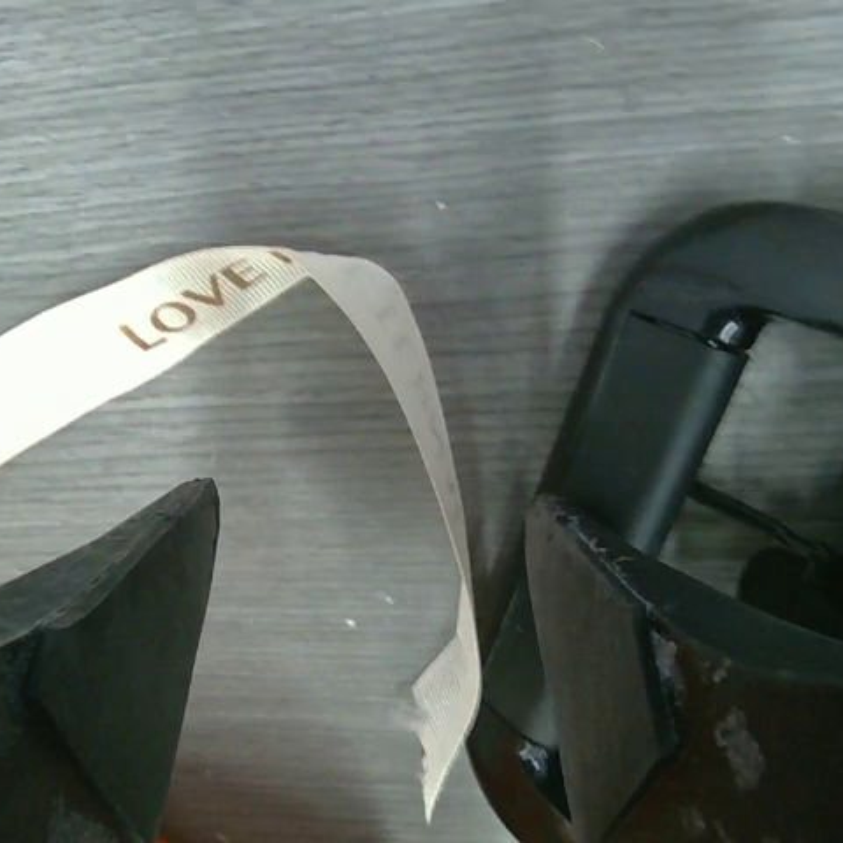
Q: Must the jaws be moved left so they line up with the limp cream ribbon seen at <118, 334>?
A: yes
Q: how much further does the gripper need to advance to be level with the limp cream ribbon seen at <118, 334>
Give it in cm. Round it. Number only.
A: 4
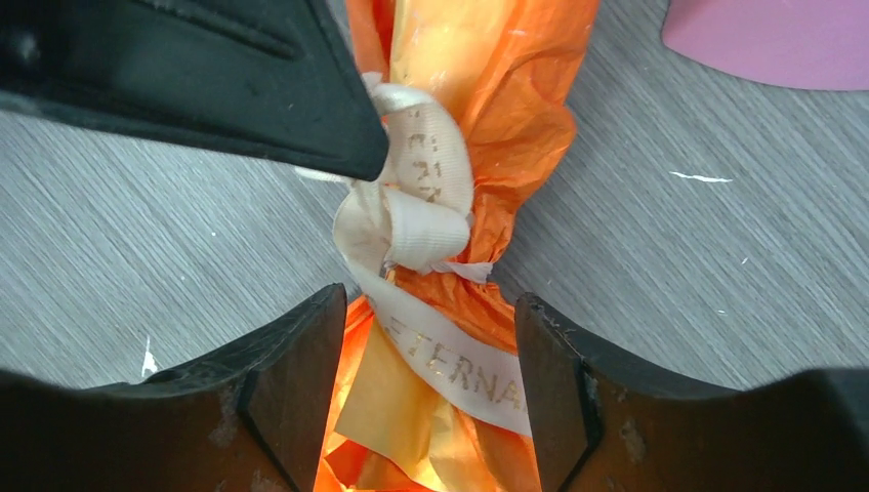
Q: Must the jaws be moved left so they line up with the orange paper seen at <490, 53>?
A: no
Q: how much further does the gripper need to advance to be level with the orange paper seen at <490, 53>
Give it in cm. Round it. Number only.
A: 5
